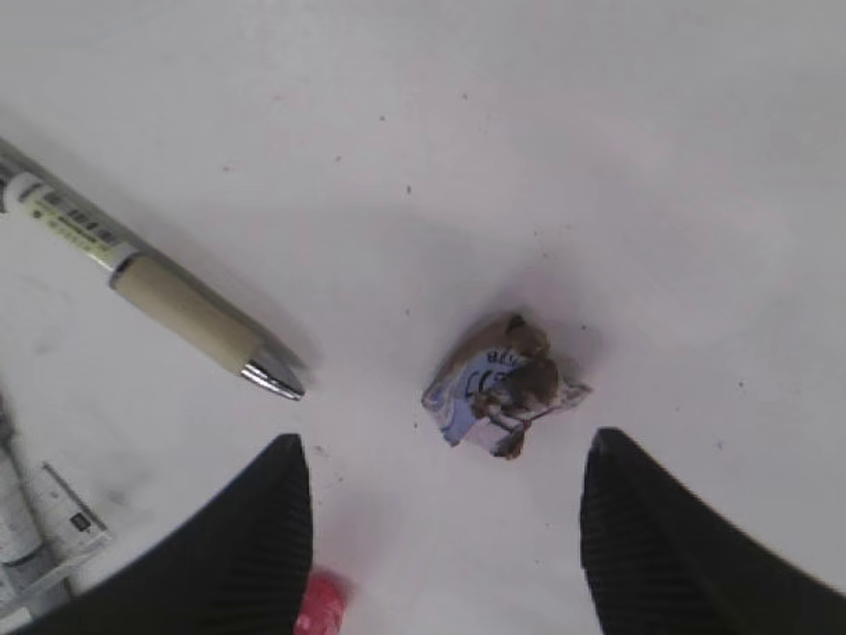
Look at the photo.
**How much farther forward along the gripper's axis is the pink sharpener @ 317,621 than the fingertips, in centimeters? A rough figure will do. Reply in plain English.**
The remaining forward travel before the fingers are even with the pink sharpener @ 317,621 is 4 centimeters.

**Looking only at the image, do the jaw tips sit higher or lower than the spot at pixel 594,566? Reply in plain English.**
The jaw tips are higher in the image.

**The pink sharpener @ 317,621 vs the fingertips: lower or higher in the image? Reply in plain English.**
The pink sharpener @ 317,621 is lower in the image.

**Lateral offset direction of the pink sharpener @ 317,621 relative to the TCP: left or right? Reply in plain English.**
Horizontally, the pink sharpener @ 317,621 is offset from the gripper to the left.

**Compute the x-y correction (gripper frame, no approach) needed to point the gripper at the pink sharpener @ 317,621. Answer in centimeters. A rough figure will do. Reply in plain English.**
Aligning the claw with the pink sharpener @ 317,621 in the tool frame takes 3 centimeters to the left and 8 centimeters down.

